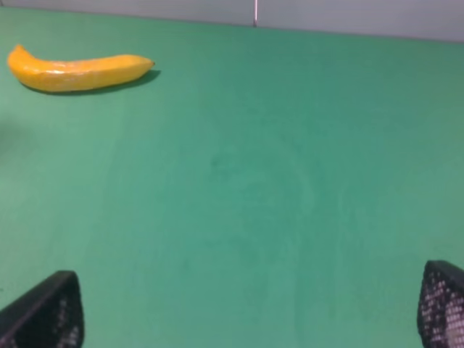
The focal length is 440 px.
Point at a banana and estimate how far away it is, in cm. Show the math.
Location: (42, 75)
Opposite edges: (9, 66), (137, 77)
Apparent size = √((137 - 9)² + (77 - 66)²) = 128 px
Actual size ≈ 16.0 cm
Depth = focal length · actual size / apparent size = 440 · 16.0 / 128 = 55.0 cm
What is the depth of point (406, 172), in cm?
48.5
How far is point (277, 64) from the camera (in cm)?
61.3
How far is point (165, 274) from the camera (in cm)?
39.9
